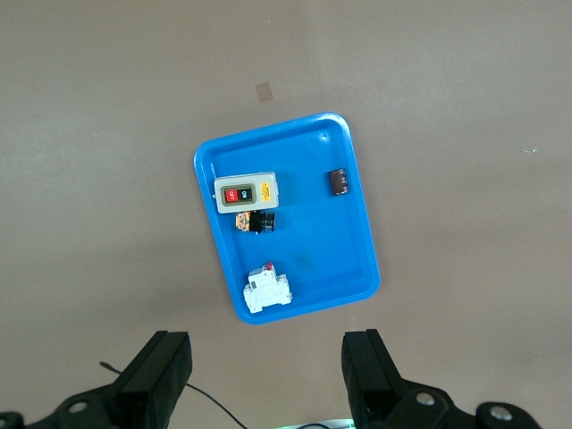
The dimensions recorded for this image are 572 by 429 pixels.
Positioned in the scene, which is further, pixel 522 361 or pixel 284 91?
pixel 522 361

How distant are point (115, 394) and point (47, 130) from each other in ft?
1.959

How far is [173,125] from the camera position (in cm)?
59.2

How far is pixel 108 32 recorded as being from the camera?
566 millimetres

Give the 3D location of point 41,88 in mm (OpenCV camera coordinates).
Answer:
(-417, -218, 578)

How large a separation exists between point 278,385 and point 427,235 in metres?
0.409

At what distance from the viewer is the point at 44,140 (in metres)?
0.592

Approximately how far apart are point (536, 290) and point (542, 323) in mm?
72

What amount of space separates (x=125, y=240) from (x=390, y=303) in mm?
503

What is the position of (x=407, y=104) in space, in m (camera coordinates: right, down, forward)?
(0.205, -0.197, 0.593)

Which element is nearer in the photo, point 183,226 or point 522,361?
point 183,226

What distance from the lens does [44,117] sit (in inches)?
23.06

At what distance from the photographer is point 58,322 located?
649 millimetres

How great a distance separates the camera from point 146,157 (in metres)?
0.600

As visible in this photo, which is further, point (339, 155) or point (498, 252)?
point (498, 252)

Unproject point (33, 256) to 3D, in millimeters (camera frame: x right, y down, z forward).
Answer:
(-466, 70, 626)

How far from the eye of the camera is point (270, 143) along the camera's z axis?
59.9 centimetres

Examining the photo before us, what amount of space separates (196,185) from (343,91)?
0.302 m

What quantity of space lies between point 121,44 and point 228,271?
0.419 m

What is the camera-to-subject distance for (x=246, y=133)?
0.575 m

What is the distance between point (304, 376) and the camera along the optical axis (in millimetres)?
678
